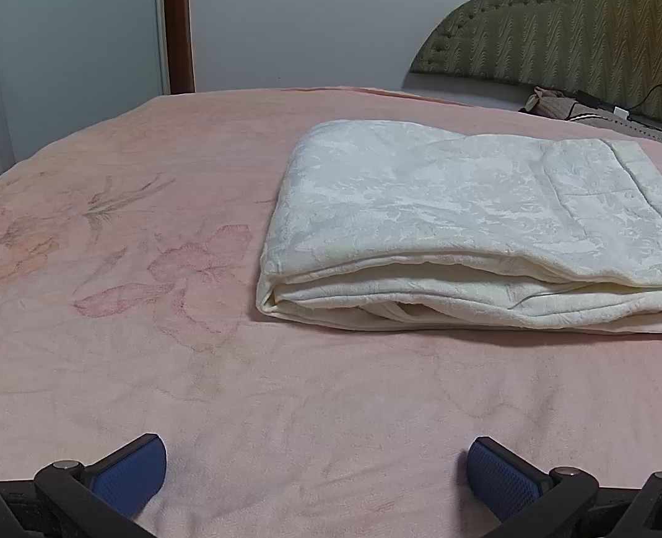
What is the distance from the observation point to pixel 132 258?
0.27m

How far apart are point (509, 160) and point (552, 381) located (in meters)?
0.21

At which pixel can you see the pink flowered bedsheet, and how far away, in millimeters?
(78,315), 217 millimeters

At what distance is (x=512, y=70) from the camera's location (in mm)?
1269

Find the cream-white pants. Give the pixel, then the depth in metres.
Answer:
(499, 241), 0.190 metres

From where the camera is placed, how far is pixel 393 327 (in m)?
0.21

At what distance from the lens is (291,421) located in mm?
165

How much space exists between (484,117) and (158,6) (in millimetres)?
1211

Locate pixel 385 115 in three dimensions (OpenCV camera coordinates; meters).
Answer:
(0.069, -0.197, 0.568)

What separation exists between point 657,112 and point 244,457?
165.0 cm

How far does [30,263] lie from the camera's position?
26.4 cm

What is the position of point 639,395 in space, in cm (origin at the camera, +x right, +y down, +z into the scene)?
(13.9, 5.1, 16.8)

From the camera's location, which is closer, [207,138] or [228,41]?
[207,138]

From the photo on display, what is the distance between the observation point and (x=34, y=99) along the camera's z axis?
2.644 ft

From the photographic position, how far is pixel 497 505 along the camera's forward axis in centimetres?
11.3

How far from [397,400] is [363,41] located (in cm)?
141.2

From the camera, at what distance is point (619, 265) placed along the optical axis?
200 mm

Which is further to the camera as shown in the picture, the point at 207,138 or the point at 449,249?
the point at 207,138

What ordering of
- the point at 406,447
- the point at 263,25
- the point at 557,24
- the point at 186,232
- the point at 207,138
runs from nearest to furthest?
1. the point at 406,447
2. the point at 186,232
3. the point at 207,138
4. the point at 557,24
5. the point at 263,25
